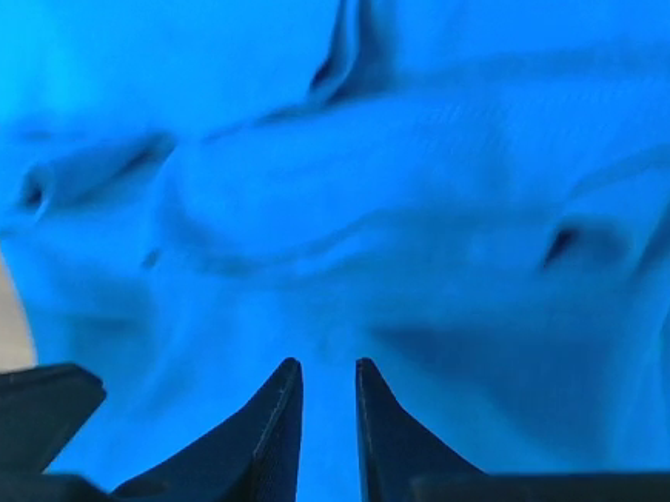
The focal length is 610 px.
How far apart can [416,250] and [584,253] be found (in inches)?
1.47

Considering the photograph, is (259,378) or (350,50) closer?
(350,50)

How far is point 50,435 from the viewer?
0.17 meters

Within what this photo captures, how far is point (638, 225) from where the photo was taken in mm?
122

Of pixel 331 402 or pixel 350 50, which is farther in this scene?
pixel 331 402

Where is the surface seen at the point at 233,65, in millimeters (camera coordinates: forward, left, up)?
(159, 26, 47)

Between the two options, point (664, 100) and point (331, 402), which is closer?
point (664, 100)

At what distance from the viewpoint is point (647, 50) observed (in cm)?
11.7

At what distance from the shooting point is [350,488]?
187mm

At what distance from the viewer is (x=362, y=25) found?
0.14 metres

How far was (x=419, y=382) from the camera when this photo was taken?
164 mm

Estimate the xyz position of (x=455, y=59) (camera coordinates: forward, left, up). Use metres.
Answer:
(0.138, -0.027, 0.043)

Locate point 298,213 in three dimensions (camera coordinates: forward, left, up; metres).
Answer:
(0.146, 0.009, 0.009)

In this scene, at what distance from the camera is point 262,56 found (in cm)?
15.4

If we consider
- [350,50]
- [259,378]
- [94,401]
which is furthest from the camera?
[259,378]

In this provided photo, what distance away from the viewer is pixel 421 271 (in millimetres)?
147

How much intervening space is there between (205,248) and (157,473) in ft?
0.28

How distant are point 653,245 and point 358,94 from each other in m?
0.07

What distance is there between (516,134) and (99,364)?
0.17 m

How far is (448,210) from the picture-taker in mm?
135

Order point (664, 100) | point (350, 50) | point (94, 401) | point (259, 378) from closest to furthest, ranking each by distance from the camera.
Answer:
point (664, 100)
point (350, 50)
point (94, 401)
point (259, 378)

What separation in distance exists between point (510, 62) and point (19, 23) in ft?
0.53
